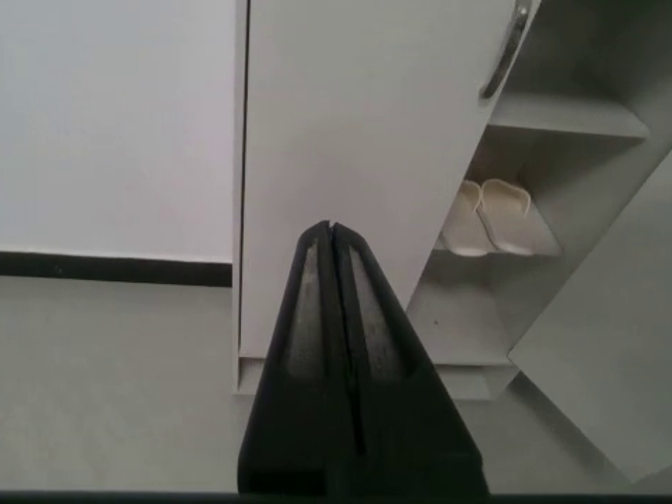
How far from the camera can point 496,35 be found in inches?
16.12

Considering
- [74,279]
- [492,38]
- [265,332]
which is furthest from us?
[74,279]

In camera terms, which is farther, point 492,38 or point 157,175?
point 157,175

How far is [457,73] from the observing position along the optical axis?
1.412ft

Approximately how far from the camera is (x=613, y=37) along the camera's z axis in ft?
2.183

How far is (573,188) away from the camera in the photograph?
0.726 meters

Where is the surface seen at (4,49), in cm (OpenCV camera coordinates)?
(-48.0, -29.4, 62.3)

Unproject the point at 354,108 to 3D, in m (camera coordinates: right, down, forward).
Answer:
(0.016, -0.136, 0.439)

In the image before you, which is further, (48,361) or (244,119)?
(48,361)

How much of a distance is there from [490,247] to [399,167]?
266 mm

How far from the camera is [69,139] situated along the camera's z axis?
72.9cm

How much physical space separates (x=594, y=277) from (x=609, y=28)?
1.134 ft

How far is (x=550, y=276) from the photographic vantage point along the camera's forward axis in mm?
761

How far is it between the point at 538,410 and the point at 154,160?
2.861ft

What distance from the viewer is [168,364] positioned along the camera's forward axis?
85.6 centimetres

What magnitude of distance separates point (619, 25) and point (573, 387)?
1.713 feet

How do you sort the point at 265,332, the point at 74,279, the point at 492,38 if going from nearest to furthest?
the point at 492,38
the point at 265,332
the point at 74,279

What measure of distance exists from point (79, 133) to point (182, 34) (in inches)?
9.92

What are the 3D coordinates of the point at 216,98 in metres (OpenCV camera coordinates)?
(-0.189, -0.241, 0.708)

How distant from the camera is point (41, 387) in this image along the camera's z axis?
77.8 centimetres

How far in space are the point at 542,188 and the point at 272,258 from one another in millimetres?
496

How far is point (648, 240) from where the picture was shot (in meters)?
0.597
